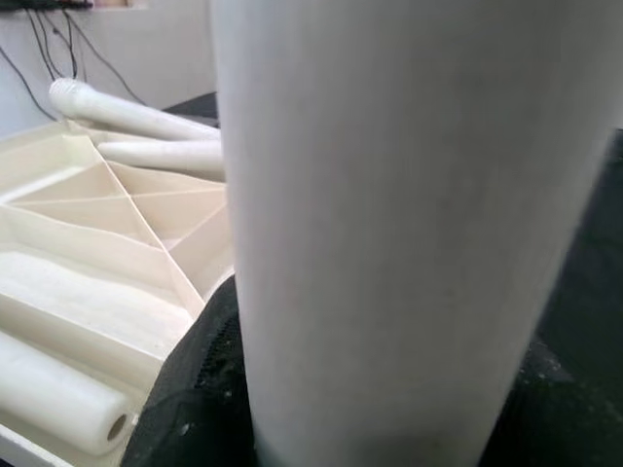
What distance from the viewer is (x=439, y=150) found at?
0.042 m

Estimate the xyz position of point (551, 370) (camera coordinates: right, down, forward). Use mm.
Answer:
(39, 23, 64)

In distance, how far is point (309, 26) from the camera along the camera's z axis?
40 millimetres

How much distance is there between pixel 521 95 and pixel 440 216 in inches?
0.58

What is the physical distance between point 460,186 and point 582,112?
0.049ft

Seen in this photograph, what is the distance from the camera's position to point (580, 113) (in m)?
0.042

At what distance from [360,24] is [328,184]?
17mm

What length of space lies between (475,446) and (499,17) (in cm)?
5.9

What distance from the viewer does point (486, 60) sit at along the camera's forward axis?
3.9 cm

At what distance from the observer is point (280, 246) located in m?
0.052

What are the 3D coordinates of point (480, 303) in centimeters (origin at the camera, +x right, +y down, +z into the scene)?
(2.2, 1.0, 5.1)

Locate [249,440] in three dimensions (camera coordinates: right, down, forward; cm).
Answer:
(-1.0, 3.2, 6.0)

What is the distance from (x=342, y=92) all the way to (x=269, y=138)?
0.011m

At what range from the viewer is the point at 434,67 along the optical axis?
0.129 ft

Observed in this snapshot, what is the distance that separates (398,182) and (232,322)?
0.037 metres

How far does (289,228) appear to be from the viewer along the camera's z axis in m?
0.050

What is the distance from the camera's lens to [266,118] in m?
0.046

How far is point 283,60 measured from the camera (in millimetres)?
43
